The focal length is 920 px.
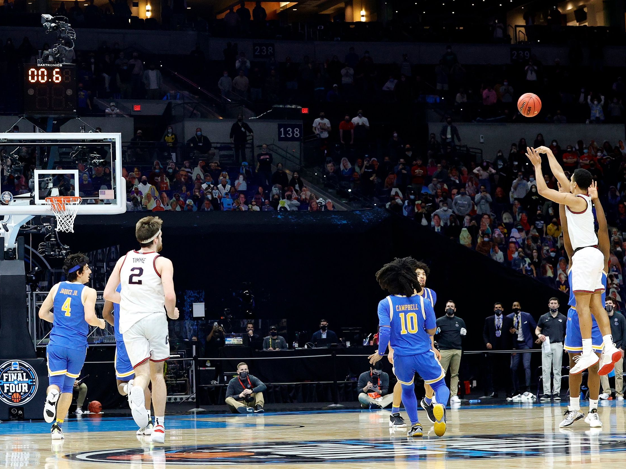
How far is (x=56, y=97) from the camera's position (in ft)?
52.0

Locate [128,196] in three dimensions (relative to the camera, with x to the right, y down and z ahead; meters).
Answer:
(-4.37, -0.91, 21.89)

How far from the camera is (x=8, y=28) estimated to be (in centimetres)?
3171

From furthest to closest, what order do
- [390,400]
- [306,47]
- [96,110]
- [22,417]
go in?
[306,47]
[96,110]
[390,400]
[22,417]

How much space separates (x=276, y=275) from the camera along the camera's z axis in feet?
75.2

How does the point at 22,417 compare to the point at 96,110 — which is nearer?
the point at 22,417

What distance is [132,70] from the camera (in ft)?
97.6

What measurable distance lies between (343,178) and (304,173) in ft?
3.98

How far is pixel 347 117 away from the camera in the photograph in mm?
30099

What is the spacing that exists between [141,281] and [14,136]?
7.70 m

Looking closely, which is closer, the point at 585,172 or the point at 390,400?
the point at 585,172

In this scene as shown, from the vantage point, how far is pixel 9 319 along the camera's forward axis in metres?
14.7

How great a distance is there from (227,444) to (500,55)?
99.8 feet

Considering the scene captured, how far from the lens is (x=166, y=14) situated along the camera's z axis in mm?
35405

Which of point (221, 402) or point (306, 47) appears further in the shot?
point (306, 47)

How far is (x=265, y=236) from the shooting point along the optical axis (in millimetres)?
22623

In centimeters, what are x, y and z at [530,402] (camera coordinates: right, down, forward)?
(426, 331, 1808)

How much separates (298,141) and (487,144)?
27.2ft

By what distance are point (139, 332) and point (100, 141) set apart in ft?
25.7

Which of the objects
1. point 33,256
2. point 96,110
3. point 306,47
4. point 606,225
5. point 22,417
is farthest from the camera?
point 306,47

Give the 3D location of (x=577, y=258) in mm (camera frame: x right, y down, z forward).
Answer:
(2744, 244, 9526)

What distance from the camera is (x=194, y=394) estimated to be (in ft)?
63.5

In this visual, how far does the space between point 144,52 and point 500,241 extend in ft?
47.8
